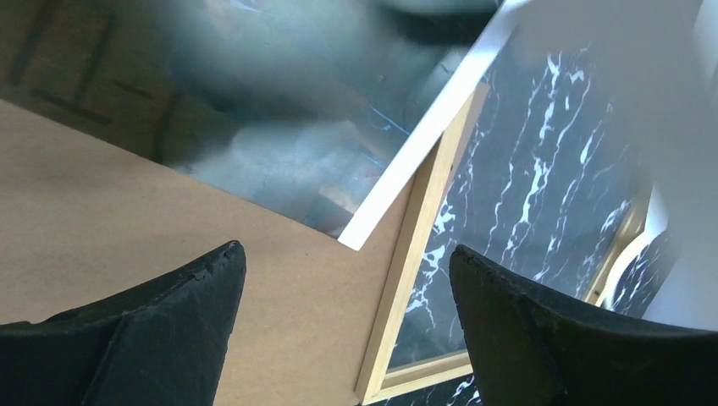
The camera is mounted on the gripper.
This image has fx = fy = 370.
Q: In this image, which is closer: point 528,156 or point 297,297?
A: point 297,297
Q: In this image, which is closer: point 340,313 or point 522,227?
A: point 340,313
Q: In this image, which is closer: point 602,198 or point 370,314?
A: point 370,314
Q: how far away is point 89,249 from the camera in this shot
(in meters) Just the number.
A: 0.185
